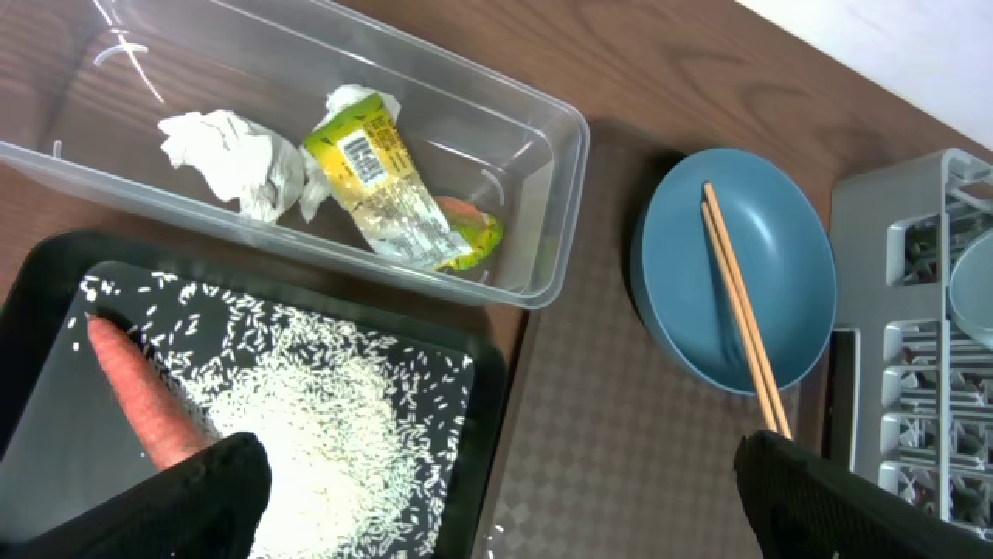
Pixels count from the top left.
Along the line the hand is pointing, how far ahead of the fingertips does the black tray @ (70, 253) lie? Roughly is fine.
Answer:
around 198 mm
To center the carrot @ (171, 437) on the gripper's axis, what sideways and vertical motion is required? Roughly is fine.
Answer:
left by 182 mm, then down by 128 mm
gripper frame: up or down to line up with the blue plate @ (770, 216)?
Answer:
down
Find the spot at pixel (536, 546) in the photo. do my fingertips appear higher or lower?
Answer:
higher
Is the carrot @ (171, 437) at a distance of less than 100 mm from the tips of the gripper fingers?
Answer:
no
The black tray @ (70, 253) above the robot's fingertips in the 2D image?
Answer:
yes
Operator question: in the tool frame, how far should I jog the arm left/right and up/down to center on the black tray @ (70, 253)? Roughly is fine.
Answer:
left by 252 mm, then down by 43 mm
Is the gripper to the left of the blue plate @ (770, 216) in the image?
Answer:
yes
